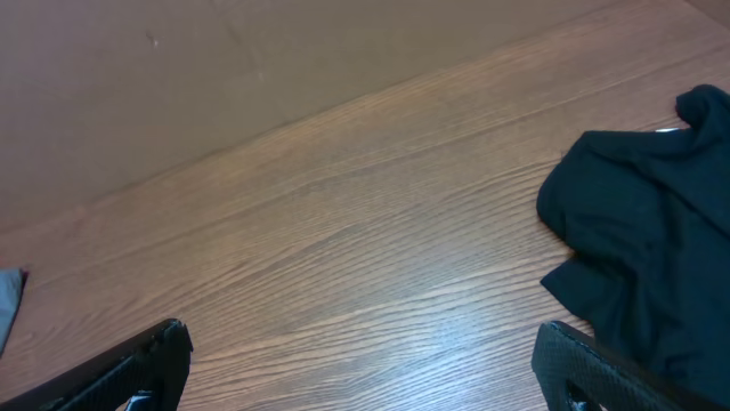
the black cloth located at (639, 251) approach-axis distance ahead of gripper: 25.6 centimetres
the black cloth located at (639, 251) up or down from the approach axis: down
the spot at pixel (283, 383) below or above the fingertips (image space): below
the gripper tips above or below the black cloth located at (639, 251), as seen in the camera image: below
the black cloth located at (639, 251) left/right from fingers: right: 28.7 centimetres
